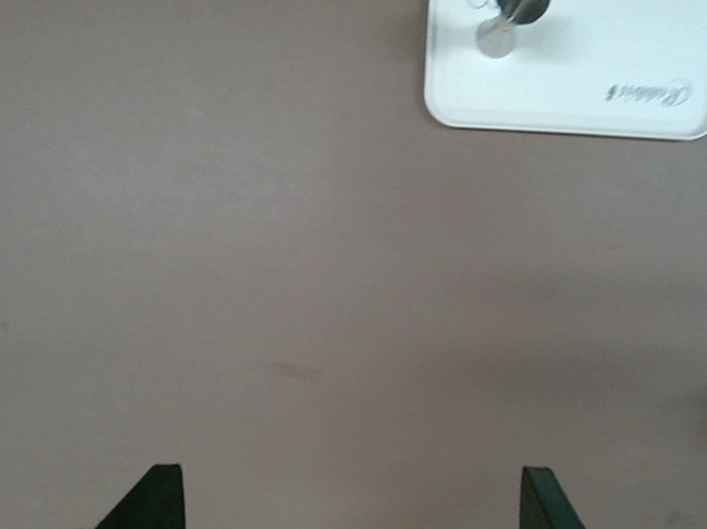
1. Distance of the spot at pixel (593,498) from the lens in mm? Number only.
619
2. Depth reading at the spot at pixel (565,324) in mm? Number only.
606
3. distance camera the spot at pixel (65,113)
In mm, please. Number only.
611
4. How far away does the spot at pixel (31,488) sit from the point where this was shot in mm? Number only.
644
